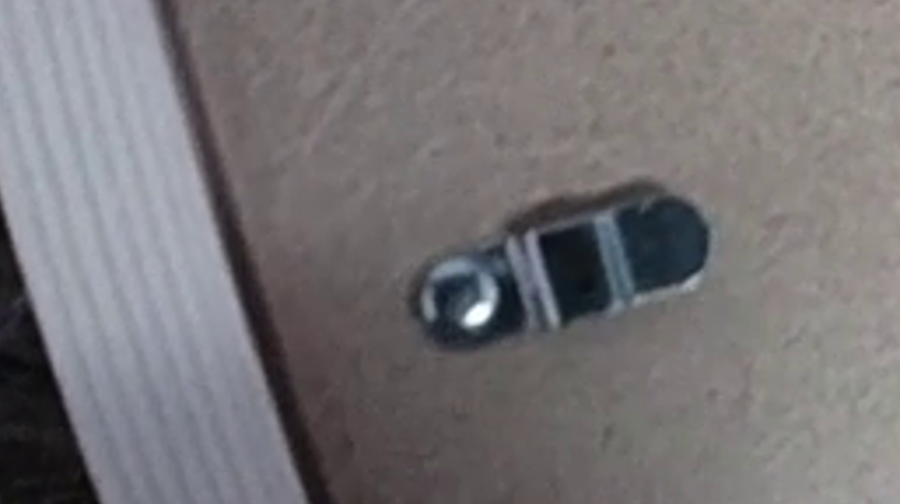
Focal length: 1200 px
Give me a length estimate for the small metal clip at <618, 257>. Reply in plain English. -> The overall length of the small metal clip at <618, 257> works out to 2.6cm.
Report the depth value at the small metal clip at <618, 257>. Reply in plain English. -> In camera coordinates, the small metal clip at <618, 257> has a depth of 10.2cm.
